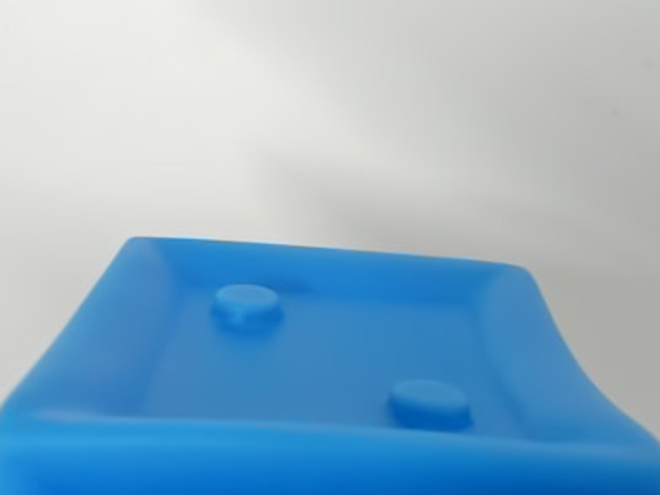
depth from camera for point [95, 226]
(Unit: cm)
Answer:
18.4
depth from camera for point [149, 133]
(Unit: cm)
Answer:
17.8
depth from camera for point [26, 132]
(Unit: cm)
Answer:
17.8
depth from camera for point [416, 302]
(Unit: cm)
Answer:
10.4
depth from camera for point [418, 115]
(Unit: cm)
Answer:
17.7
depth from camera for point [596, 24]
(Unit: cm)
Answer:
17.2
